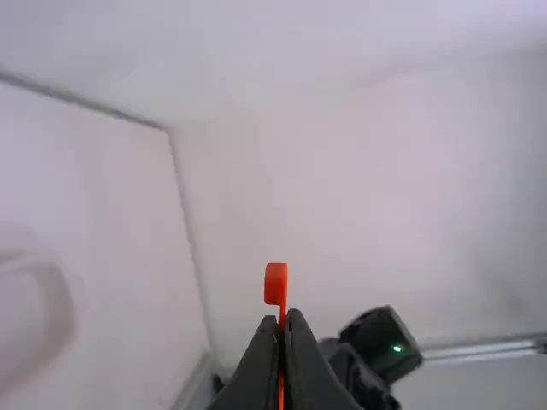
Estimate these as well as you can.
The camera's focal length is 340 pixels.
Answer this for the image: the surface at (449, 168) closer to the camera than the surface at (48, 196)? no
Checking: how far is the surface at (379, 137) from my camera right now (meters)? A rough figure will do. 0.95
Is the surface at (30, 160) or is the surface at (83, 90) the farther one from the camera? surface at (83, 90)
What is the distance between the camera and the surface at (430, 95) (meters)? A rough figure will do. 0.92
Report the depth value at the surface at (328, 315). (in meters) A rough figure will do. 0.99
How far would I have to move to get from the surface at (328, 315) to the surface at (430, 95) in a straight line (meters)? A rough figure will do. 0.69
